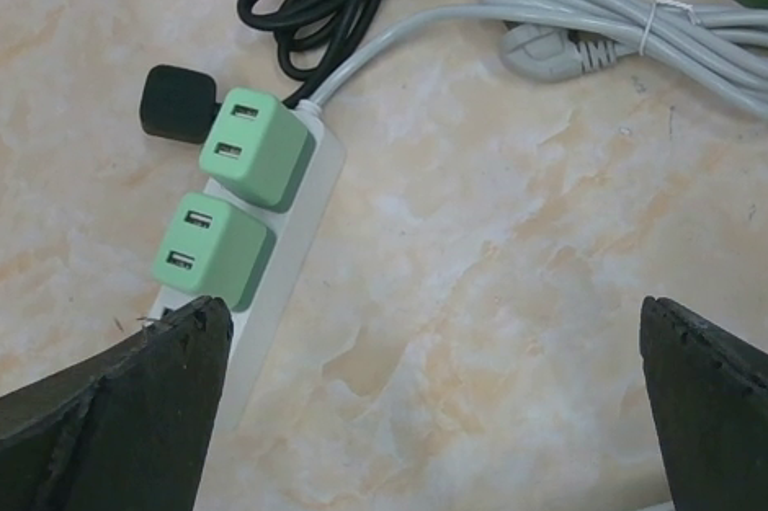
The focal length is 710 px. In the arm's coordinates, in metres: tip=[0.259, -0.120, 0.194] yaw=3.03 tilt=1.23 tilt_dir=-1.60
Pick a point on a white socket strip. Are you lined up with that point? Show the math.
White socket strip: at (293, 224)
Going straight down, the gripper lands at: (523, 405)
Error right in the image ≈ -0.103 m
Error up in the image ≈ 0.083 m
Image right, in the arm's axes = (cos(yaw), sin(yaw)) = (cos(3.03), sin(3.03)) = (-0.994, 0.111)
Image up, in the arm's axes = (-sin(yaw), cos(yaw)) = (-0.111, -0.994)
Move = error right · image right + error up · image up = -0.103 · (-0.994, 0.111) + 0.083 · (-0.111, -0.994) = (0.093, -0.094) m
Goal = tip + move = (0.259, -0.120) + (0.093, -0.094) = (0.352, -0.214) m
Length of the move = √(0.093² + (-0.094)²) = 0.132 m
Lined up (within 0.02 m)? 0.132 ≥ 0.02, so no
